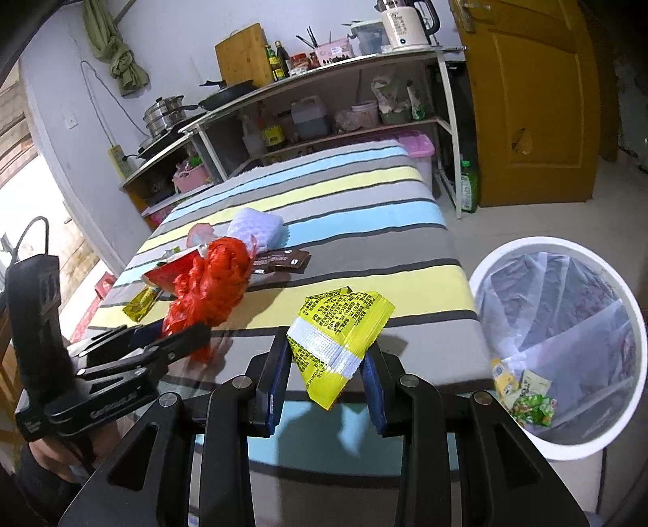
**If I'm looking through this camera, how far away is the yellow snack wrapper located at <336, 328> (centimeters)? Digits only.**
9.9

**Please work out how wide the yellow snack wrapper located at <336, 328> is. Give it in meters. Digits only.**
0.033

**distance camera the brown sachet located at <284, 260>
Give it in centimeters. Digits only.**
23.3

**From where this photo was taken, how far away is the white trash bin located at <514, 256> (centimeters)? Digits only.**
21.8

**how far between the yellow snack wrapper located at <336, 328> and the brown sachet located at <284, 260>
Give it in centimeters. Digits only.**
14.5

